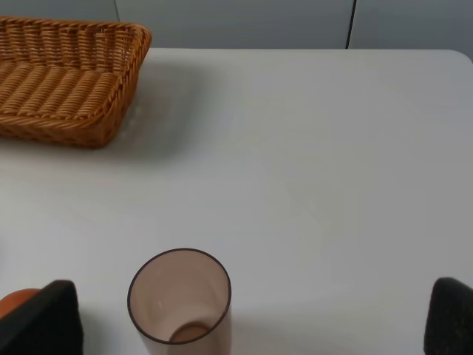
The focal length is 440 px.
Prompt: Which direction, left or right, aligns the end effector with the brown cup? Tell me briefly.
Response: Easy: left.

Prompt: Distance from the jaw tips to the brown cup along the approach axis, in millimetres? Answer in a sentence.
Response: I'd say 187 millimetres.

